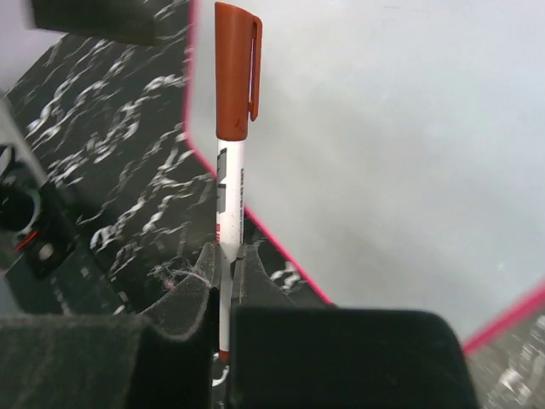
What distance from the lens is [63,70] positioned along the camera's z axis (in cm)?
58.6

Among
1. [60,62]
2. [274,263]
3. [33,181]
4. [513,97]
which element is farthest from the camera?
[60,62]

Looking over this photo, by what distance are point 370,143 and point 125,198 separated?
343 millimetres

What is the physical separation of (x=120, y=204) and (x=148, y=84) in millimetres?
178

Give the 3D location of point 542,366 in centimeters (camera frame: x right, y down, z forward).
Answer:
(21.2, 12.7, 29.8)

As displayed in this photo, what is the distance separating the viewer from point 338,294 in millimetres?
311

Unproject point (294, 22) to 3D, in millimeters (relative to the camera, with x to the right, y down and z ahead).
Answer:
(15, -125, 255)

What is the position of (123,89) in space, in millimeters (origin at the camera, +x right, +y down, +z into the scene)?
(-220, -168, 530)

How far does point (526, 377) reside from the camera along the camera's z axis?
0.298 metres

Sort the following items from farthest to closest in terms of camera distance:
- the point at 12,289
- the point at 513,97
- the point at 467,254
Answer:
the point at 12,289 > the point at 467,254 > the point at 513,97

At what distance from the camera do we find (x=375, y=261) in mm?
267

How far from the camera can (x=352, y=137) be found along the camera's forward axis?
0.248 metres

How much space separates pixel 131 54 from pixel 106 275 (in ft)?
1.088

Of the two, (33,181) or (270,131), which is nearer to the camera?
(270,131)

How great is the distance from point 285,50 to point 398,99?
0.098m

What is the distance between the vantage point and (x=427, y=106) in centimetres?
20.2

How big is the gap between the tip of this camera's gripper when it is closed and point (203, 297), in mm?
63

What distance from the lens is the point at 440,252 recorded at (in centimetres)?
22.5

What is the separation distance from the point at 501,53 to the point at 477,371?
25.6 centimetres

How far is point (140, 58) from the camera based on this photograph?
0.538 metres

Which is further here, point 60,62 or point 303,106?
point 60,62

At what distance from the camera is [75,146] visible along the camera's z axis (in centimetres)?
52.4

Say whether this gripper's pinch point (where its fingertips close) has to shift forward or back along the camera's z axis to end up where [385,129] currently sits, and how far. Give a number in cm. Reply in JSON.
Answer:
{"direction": "forward", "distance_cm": 7.8}

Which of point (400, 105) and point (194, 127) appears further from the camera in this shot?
point (194, 127)

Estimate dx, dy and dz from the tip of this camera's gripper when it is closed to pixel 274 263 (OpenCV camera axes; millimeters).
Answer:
(18, 42, 236)

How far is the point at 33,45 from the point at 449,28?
709mm

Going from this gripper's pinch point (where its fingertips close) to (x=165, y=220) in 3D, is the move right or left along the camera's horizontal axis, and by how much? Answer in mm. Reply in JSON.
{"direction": "left", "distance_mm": 113}
